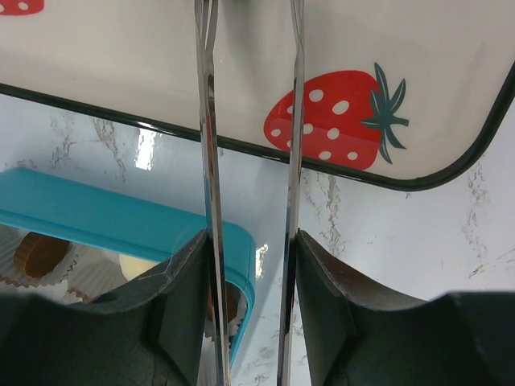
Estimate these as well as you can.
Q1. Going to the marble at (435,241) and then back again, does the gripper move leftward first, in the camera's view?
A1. no

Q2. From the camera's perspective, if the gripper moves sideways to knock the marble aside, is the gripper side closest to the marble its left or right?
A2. right

